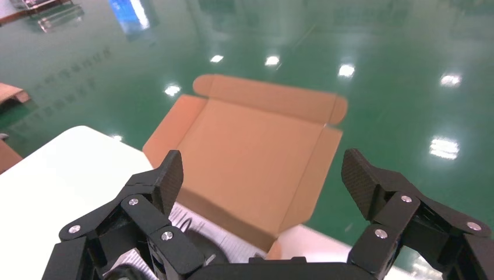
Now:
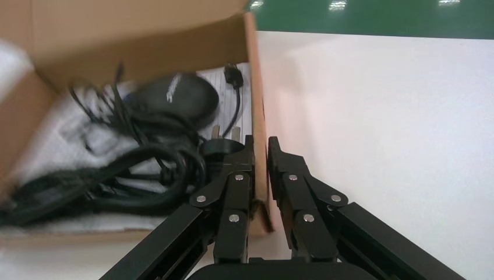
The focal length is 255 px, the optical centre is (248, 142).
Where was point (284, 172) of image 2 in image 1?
on the gripper
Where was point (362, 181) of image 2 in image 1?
out of view
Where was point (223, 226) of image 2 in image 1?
on the gripper
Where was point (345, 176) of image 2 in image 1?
out of view
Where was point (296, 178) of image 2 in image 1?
on the gripper
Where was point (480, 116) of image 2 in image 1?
out of view
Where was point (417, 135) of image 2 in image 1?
out of view
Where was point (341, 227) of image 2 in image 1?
on the gripper
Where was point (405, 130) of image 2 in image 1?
out of view
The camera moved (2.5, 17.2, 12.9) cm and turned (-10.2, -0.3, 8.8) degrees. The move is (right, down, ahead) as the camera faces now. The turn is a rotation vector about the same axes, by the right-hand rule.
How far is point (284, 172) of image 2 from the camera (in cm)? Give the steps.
Same point in image 1: it moves with the camera, so can't triangulate
Depth ≈ 11.7 cm
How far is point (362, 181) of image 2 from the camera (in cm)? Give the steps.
Same point in image 1: out of view, so can't triangulate
Depth ≈ 19.1 cm
